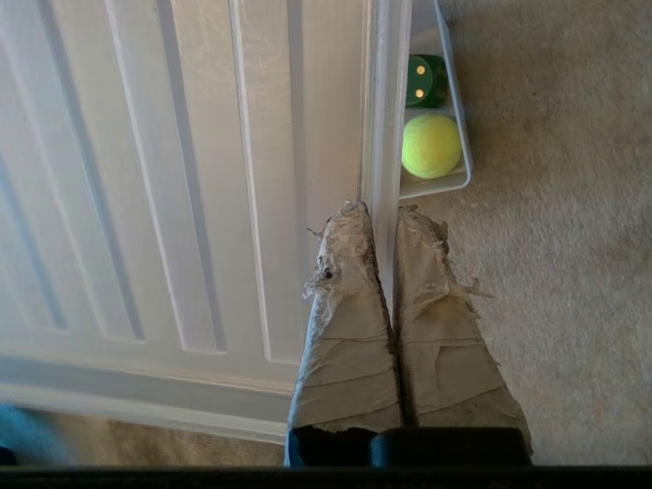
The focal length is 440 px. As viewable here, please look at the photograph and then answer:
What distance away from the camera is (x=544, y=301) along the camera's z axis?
0.462 meters

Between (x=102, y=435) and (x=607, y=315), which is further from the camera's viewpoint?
(x=102, y=435)

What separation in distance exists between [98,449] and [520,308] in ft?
2.972

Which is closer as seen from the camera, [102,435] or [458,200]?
[458,200]

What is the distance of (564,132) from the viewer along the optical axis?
1.392ft

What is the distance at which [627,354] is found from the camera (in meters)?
0.433

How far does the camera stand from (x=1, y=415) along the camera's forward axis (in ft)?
3.682

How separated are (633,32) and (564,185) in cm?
14.7

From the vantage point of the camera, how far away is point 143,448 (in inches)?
33.75

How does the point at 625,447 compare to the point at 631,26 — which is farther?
the point at 625,447

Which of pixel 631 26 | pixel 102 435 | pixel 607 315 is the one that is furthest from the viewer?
pixel 102 435

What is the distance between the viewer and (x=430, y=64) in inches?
16.77

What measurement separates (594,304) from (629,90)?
211 millimetres

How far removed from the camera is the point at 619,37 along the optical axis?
0.389m

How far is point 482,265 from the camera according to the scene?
486 mm

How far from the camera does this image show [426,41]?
471mm

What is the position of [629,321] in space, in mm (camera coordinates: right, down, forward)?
(307, 78, 426)

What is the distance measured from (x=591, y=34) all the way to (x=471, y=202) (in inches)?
7.56

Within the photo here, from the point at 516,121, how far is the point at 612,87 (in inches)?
3.46

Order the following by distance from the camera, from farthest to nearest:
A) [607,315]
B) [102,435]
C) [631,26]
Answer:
[102,435] > [607,315] > [631,26]

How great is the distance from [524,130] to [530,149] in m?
0.021

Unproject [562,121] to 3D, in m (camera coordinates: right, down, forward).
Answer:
(0.235, -0.122, 0.424)

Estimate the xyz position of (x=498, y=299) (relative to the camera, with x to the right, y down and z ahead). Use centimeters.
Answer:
(19.4, 6.2, 48.5)
